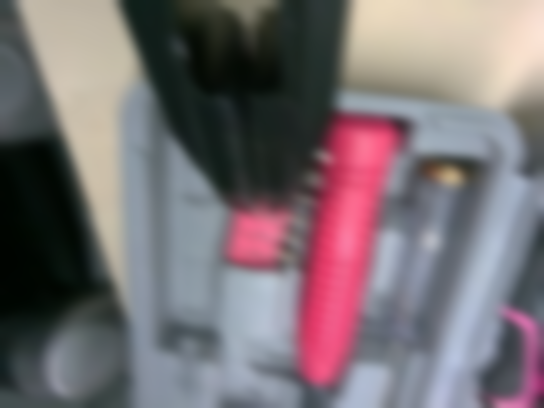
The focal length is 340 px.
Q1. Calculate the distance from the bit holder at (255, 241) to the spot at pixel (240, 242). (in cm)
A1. about 0.5 cm

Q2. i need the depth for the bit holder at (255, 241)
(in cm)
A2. about 11.2 cm

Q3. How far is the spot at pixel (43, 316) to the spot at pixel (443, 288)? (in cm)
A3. about 31.9 cm

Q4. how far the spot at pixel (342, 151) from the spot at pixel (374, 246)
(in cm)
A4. about 3.9 cm

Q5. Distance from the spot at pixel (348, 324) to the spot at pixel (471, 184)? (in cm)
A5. about 6.3 cm

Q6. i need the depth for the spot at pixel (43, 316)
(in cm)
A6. about 28.9 cm

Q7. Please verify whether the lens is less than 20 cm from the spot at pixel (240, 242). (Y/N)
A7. Y

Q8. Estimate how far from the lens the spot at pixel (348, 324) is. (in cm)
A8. about 12.1 cm

